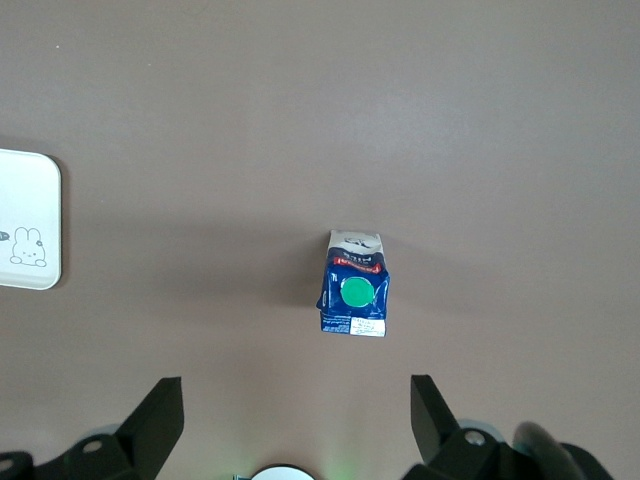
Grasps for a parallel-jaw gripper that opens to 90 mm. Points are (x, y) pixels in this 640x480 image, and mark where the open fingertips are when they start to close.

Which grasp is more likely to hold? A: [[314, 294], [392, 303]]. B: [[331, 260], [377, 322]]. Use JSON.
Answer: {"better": "A", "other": "finger_hits_object"}

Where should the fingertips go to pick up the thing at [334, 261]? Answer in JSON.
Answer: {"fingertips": [[315, 287], [394, 297]]}

